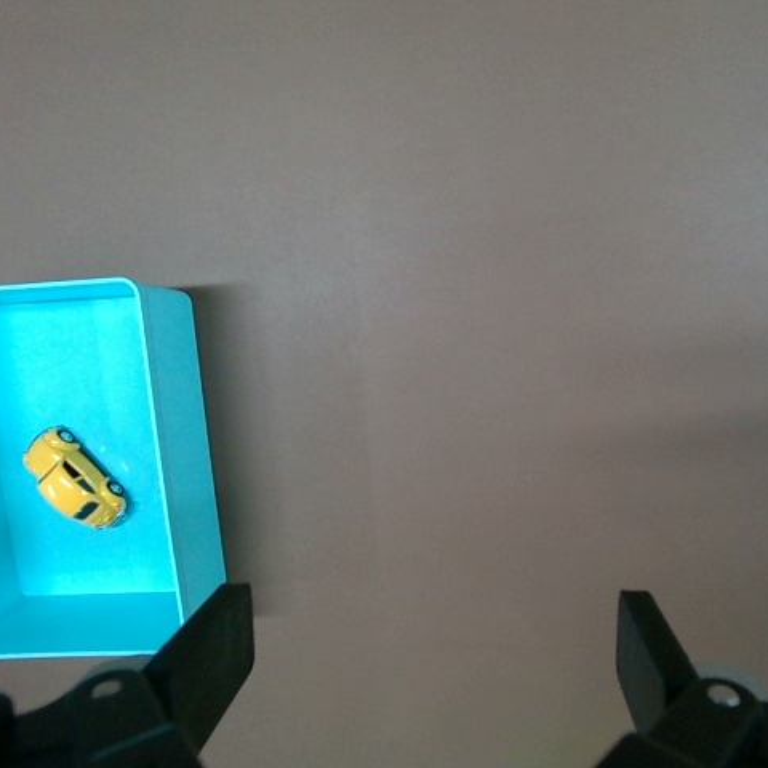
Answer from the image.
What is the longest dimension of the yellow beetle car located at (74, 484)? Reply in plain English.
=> From one end to the other, the yellow beetle car located at (74, 484) is roughly 11.2 cm.
